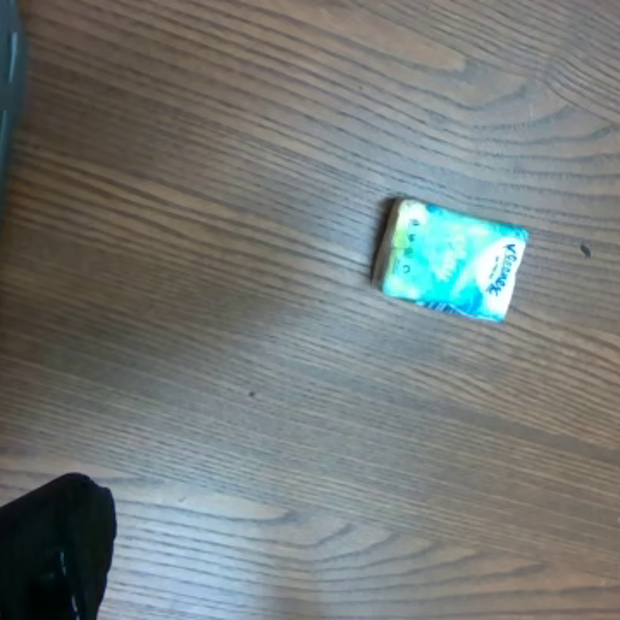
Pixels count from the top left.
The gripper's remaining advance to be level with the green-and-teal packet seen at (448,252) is 21.1 centimetres.
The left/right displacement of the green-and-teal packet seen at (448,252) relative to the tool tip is 4.0 centimetres right.
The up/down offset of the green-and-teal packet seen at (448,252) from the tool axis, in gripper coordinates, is 3.1 centimetres down.
